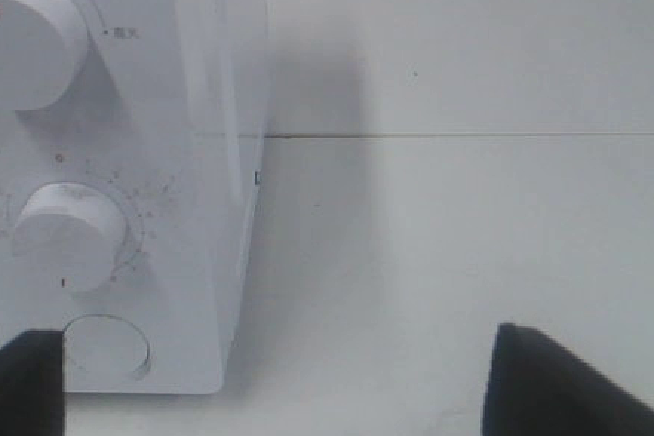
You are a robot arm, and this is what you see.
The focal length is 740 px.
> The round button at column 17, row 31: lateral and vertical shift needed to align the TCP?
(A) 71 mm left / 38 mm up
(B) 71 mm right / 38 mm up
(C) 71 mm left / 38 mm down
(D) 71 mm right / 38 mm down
(A)
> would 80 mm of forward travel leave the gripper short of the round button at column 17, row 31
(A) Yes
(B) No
(A)
